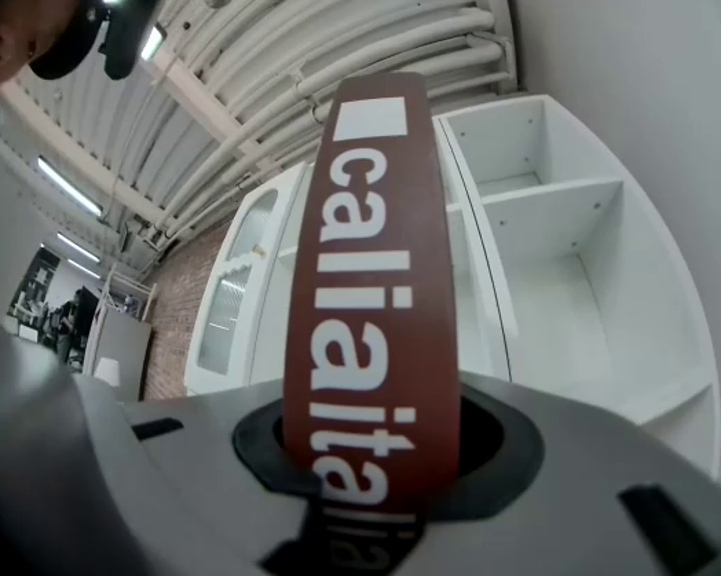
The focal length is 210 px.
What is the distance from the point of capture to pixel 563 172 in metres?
0.305

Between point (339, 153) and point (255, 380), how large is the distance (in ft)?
1.315

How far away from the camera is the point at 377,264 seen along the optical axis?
64mm

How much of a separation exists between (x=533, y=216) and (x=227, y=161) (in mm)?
2057

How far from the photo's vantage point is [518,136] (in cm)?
36.3

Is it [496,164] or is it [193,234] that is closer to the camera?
[496,164]

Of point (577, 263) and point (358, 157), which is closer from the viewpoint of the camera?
point (358, 157)

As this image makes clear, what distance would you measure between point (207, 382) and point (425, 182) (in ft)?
1.766

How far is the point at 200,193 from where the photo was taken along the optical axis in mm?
1708

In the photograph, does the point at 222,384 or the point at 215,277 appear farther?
the point at 215,277

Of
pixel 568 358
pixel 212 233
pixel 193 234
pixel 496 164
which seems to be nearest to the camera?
pixel 568 358

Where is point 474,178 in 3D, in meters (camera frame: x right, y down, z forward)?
(0.335, -0.327, 0.512)

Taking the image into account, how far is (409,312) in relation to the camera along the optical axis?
5.9 cm

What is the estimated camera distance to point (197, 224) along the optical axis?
1.937 meters

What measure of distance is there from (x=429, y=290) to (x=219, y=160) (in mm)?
1786

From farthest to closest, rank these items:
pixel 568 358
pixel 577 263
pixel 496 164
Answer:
pixel 496 164, pixel 577 263, pixel 568 358

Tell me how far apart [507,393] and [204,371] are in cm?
55.4

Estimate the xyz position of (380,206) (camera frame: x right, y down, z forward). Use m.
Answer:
(0.007, -0.028, 0.068)

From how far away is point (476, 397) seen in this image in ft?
0.217

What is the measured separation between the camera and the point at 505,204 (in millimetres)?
249

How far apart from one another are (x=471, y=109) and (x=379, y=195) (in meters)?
0.531

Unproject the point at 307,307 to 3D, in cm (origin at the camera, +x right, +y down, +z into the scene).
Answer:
(-1.7, 0.6, 6.6)

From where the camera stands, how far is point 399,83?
0.081m
